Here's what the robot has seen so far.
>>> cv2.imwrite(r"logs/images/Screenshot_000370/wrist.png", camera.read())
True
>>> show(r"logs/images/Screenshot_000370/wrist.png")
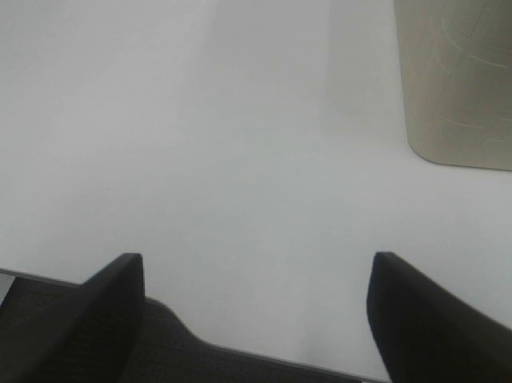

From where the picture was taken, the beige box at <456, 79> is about 30.8 centimetres away.
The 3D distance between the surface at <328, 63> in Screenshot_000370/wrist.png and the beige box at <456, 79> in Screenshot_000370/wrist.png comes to 19.5 centimetres.
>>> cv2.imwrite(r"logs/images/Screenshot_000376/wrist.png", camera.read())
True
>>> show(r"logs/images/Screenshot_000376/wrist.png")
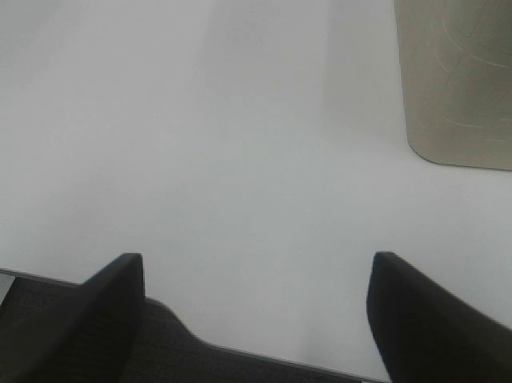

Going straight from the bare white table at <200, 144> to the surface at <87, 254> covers 15.0 centimetres.
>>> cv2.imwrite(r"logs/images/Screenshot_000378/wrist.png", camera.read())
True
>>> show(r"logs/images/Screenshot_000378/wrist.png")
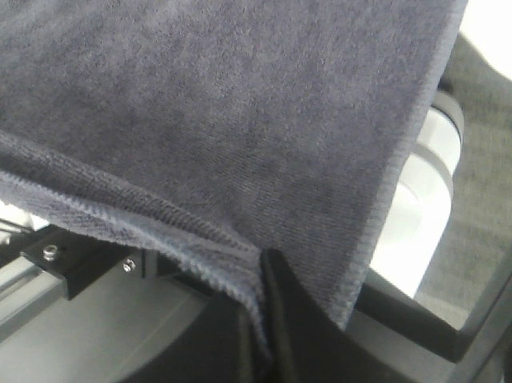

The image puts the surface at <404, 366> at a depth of 25.0 centimetres.
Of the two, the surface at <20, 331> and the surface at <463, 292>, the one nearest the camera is the surface at <20, 331>.
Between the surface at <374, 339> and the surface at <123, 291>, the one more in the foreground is the surface at <374, 339>.
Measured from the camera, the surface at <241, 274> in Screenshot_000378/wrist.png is 10.0 centimetres away.
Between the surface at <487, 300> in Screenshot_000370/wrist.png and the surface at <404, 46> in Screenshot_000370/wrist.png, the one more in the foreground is the surface at <487, 300> in Screenshot_000370/wrist.png.
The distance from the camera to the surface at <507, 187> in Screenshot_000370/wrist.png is 38.3 centimetres.
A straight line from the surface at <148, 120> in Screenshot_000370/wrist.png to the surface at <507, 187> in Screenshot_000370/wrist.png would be 36.5 centimetres long.
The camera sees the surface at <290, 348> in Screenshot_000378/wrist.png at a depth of 7.0 centimetres.
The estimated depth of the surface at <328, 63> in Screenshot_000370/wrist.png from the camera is 48.1 centimetres.
